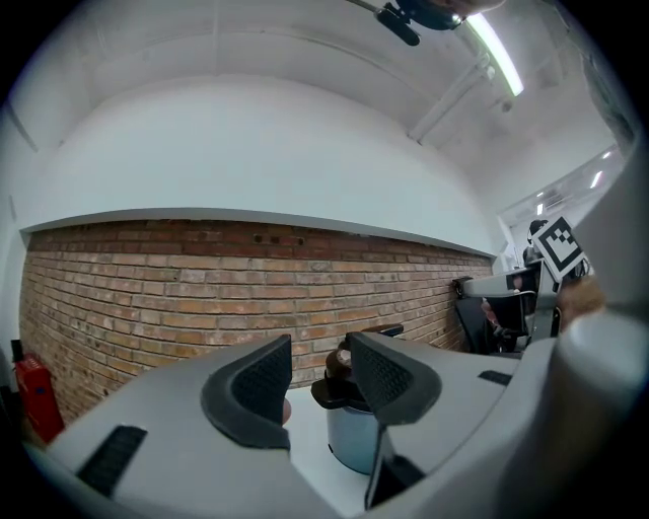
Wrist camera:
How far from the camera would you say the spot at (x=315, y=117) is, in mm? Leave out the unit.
846

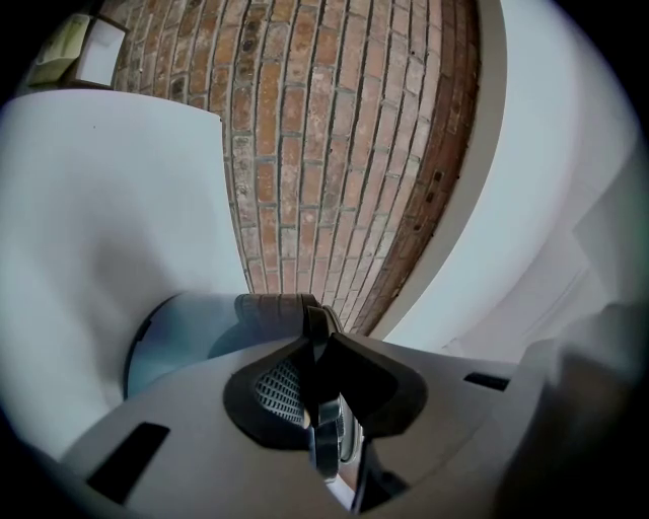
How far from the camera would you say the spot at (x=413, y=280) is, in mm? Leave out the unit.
600

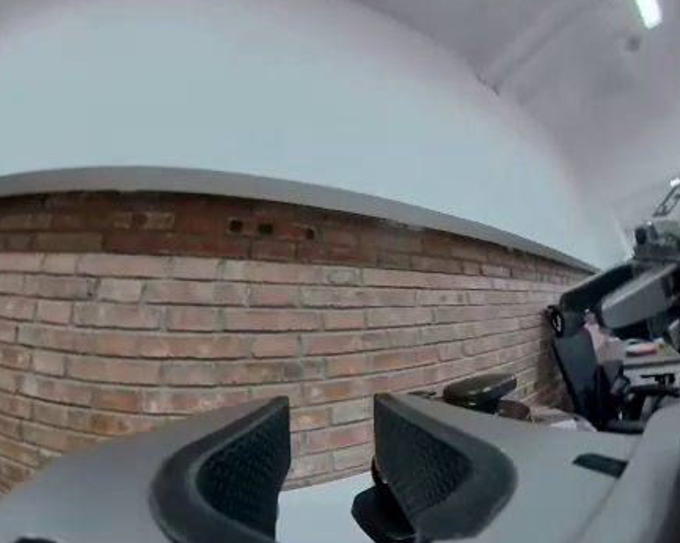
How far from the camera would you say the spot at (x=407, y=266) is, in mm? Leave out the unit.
723

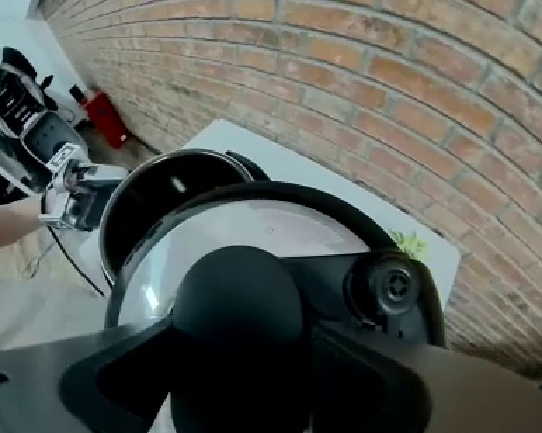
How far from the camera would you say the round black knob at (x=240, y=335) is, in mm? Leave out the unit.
74

